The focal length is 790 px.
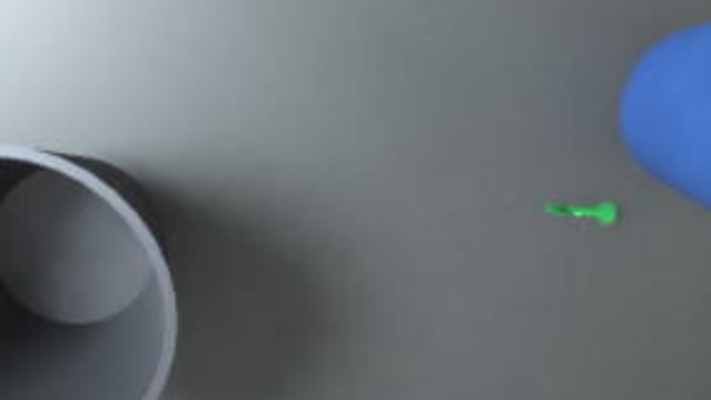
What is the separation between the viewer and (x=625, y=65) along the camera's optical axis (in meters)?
0.288

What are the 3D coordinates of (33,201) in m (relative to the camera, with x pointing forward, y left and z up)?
(0.270, 0.114, 0.000)

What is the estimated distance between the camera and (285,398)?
298 mm

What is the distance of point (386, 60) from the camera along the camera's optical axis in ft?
0.913

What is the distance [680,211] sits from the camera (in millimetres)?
301

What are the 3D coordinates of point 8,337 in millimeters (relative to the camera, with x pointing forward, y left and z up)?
(258, 118, -46)

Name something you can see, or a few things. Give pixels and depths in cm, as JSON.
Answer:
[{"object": "cup", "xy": [1, 309], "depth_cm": 26.5}]

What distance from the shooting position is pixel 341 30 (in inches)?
10.82

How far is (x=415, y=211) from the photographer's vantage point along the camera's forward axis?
29.0 centimetres

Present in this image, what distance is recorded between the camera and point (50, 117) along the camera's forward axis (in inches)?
10.59

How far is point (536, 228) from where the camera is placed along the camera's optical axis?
0.971ft
